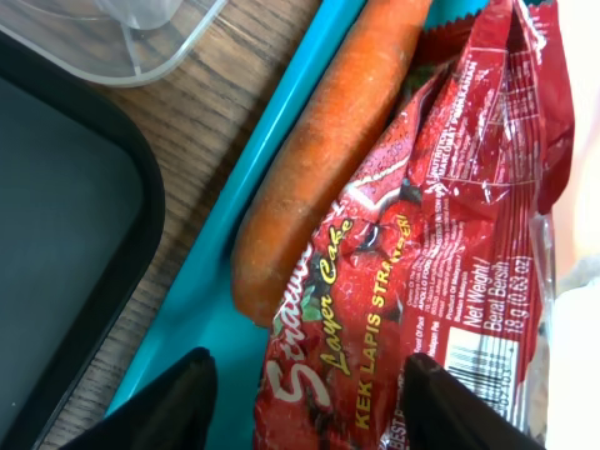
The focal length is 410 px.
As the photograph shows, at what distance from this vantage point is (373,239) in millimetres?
102

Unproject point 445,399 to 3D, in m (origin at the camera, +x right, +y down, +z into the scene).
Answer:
(0.025, 0.030, 0.069)

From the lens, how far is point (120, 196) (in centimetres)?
12.0

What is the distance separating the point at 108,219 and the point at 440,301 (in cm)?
9.7

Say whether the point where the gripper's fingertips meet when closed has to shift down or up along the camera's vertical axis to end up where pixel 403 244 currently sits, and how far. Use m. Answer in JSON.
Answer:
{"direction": "up", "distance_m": 0.029}

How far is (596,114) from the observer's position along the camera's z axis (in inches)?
5.68

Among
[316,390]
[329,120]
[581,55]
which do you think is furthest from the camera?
[581,55]

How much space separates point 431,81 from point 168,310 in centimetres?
9.4

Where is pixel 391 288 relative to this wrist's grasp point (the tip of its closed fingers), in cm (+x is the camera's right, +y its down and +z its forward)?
(2.2, -1.8, 1.0)

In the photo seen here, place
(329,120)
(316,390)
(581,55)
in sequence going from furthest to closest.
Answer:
(581,55) > (329,120) > (316,390)

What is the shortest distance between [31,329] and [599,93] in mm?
204

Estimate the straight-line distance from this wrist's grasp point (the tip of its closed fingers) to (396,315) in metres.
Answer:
0.027

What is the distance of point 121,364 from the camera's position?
5.07 inches

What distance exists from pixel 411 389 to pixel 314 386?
0.071 feet

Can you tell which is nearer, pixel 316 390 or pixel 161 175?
pixel 316 390

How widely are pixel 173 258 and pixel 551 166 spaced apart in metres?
0.110

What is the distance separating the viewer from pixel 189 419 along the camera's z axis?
3.05 inches

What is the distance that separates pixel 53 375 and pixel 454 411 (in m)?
0.116

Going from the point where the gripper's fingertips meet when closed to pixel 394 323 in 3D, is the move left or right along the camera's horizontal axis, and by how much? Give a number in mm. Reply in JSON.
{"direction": "right", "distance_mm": 22}

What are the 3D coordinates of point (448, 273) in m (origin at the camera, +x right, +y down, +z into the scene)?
(0.041, 0.013, 0.110)

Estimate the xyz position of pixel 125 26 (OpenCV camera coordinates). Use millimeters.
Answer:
(-48, -54, 111)

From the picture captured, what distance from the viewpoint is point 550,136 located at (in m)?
0.102

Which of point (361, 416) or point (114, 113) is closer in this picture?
point (361, 416)

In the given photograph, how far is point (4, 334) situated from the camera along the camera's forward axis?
11.8 centimetres

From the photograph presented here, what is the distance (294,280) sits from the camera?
9.1cm

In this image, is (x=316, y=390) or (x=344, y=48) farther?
(x=344, y=48)

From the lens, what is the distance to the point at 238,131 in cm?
12.7
